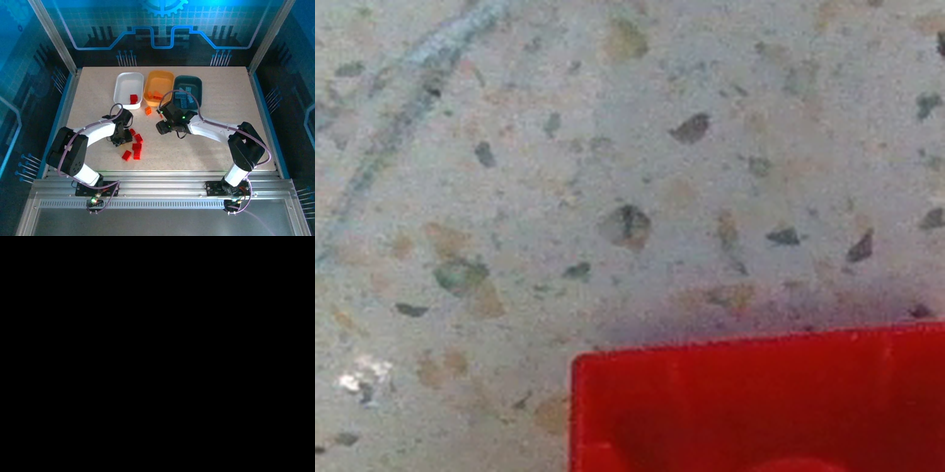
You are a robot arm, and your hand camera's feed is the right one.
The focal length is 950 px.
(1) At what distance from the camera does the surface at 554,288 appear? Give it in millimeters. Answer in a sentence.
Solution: The range from the camera to the surface at 554,288 is 78 mm.
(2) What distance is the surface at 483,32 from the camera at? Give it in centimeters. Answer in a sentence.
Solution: In camera coordinates, the surface at 483,32 has a depth of 7.3 cm.
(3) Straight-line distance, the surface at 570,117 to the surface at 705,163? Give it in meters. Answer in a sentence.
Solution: The 3D distance between the surface at 570,117 and the surface at 705,163 comes to 0.011 m.
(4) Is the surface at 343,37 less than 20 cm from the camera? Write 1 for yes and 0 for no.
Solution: 1
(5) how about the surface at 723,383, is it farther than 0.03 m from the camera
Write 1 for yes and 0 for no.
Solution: 1
